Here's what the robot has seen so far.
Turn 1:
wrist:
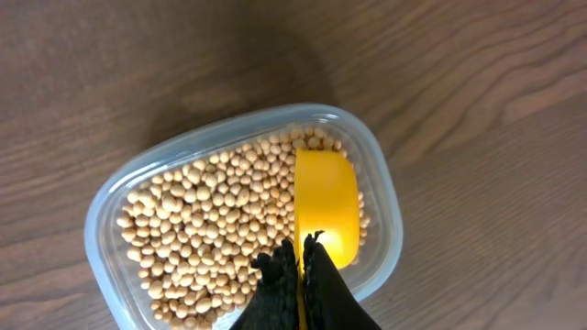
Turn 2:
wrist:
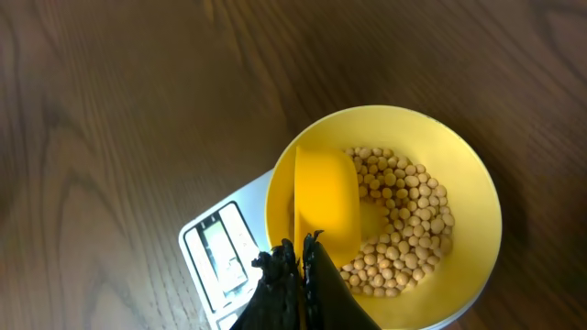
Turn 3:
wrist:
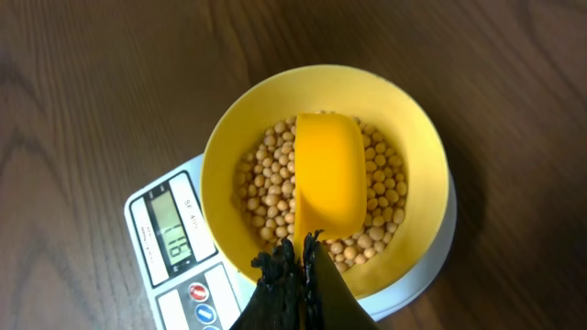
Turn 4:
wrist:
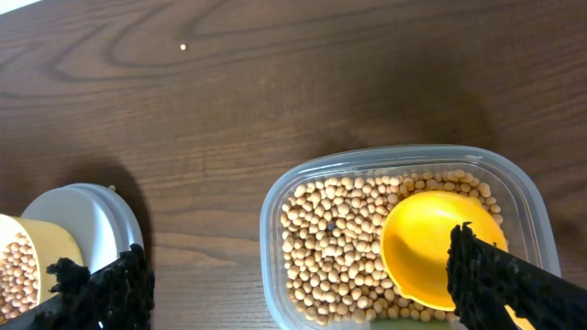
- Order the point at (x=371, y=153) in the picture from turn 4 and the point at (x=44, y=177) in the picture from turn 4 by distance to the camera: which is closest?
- the point at (x=371, y=153) in the picture from turn 4
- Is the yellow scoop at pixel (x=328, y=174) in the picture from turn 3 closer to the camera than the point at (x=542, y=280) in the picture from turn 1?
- yes
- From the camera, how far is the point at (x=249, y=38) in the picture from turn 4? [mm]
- 300 mm
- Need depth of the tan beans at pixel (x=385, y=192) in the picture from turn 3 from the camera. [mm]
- 166 mm
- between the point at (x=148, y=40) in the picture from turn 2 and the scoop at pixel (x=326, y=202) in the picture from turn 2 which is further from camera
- the point at (x=148, y=40) in the picture from turn 2
